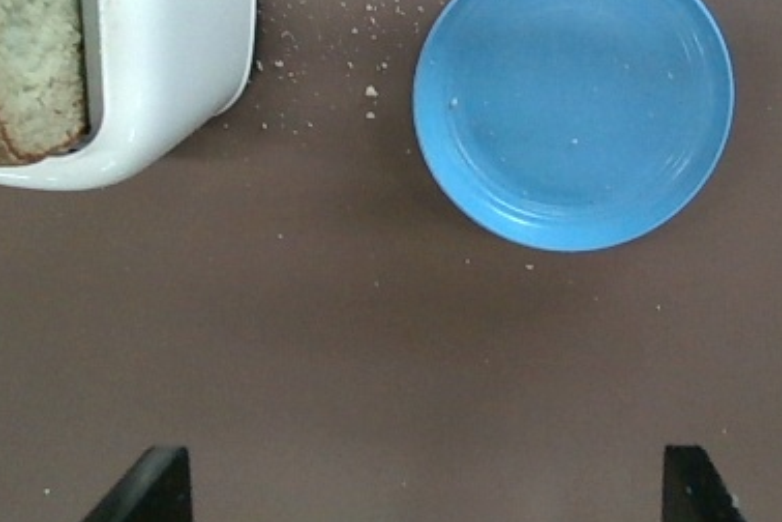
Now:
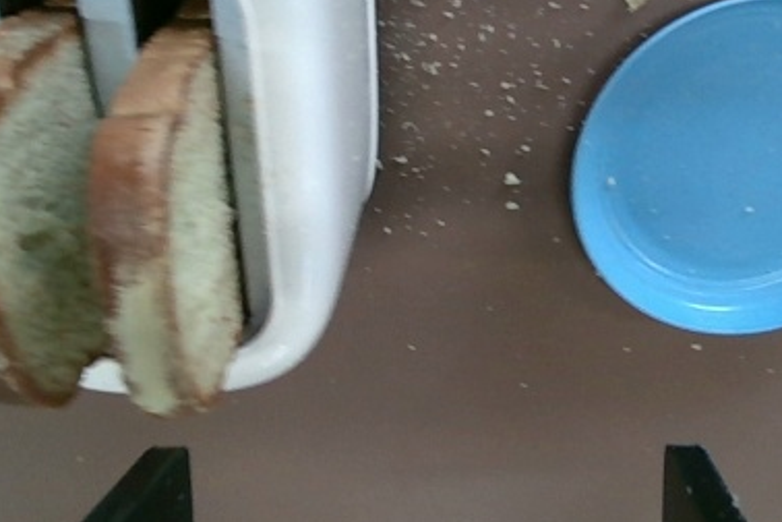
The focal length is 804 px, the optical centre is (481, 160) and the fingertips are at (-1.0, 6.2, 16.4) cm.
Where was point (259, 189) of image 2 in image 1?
[98, 16]
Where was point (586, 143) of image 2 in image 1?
[432, 63]
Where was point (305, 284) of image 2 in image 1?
[131, 99]
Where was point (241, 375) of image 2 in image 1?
[77, 175]
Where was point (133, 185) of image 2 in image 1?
out of view
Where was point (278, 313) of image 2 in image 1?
[107, 122]
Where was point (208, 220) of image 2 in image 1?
[49, 29]
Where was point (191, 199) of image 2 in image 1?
[27, 1]
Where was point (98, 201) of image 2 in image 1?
out of view
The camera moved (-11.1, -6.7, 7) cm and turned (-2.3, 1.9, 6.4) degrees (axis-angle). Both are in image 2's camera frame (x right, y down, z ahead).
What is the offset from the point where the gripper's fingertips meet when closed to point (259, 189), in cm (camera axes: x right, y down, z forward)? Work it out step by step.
Same point in image 1: (98, 16)
Lens distortion: small
Without the rotation = (98, 16) rotated by (2.3, -1.9, -6.4) degrees = (46, 26)
Parallax in x = 46 - 259 = -213 px
Pixels from centre = 46 - 481 = -435 px
Depth = (focal length * move right - pixels from centre * move ahead) / parallax = (804 * (-11.1) - (-435) * 7) / (-213) = (-8924.4 - (-3045)) / (-213) = -5879.4 / (-213) = 27.6 cm
Right of the camera = (x - centre x) * depth / focal length = (259 - 481) * 27.6 / 804 = -7.6 cm
Down from the camera = (y - centre y) * depth / focal length = (189 - 160) * 27.6 / 804 = 1.0 cm
Offset = (right, down, depth) - fingertips = (-7.6, 1.0, 27.6) - (-1.0, 6.2, 16.4) = (-6.6, -5.2, 11.2) cm
If I closed now, would that point be between the fingertips? no
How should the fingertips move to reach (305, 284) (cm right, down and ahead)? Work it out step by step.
Same point in image 1: (131, 99)
Lens distortion: small
Without the rotation = (131, 99) rotated by (2.3, -1.9, -6.4) degrees = (91, 107)
Parallax in x = 91 - 305 = -214 px
Pixels from centre = 91 - 481 = -390 px
Depth = (focal length * move right - pixels from centre * move ahead) / parallax = (804 * (-11.1) - (-390) * 7) / (-214) = (-8924.4 - (-2730)) / (-214) = -6194.4 / (-214) = 28.9 cm
Right of the camera = (x - centre x) * depth / focal length = (305 - 481) * 28.9 / 804 = -6.3 cm
Down from the camera = (y - centre y) * depth / focal length = (284 - 160) * 28.9 / 804 = 4.5 cm
Offset = (right, down, depth) - fingertips = (-6.3, 4.5, 28.9) - (-1.0, 6.2, 16.4) = (-5.3, -1.7, 12.5) cm
If I closed now, would that point be between the fingertips? no
